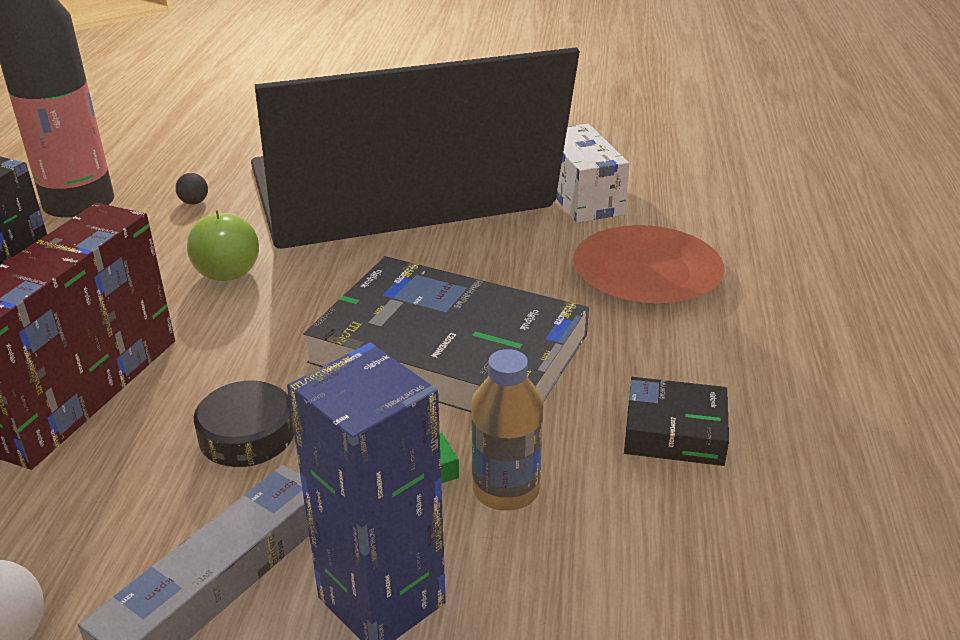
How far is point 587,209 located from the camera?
119.7 cm

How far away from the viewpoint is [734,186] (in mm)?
1282

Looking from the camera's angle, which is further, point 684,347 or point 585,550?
point 684,347

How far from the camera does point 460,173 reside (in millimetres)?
1152

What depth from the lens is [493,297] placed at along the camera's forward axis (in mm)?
1004

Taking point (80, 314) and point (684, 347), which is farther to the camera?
point (684, 347)

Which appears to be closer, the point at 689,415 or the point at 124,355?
the point at 689,415

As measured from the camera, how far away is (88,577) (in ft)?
2.468

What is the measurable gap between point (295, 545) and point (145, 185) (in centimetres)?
69.2

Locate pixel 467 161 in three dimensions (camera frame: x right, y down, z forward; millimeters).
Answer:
(-15, -184, 1142)

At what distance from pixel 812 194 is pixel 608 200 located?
0.278 m

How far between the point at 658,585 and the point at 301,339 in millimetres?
450

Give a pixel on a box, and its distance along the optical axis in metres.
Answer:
(591, 176), 1.173 metres

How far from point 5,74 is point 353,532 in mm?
797

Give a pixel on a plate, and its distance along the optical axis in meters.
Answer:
[648,264], 1.116 meters

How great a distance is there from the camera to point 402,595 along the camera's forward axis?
2.248 ft

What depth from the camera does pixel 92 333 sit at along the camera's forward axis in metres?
0.884

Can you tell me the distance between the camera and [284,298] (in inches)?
42.08

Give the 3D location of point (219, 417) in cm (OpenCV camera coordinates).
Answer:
(-22.6, 8.5, 85.2)
